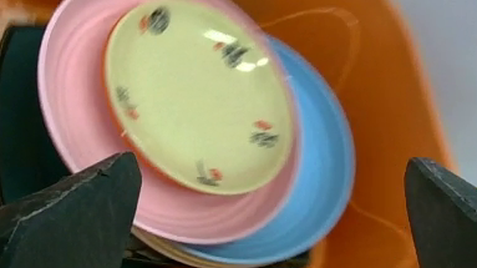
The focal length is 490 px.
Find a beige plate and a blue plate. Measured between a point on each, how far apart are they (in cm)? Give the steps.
Beige plate: at (194, 85), depth ≈ 35.6 cm
Blue plate: at (314, 207), depth ≈ 37.1 cm
Gap in the image plane ≈ 12.7 cm
Depth gap = 37.1 - 35.6 = 1.5 cm
Total distance = √(gap in the image plane² + depth gap²) = √(12.7² + 1.5²) = 12.8 cm
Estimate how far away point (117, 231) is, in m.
0.135
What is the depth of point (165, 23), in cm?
35.5
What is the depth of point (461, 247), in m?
0.101
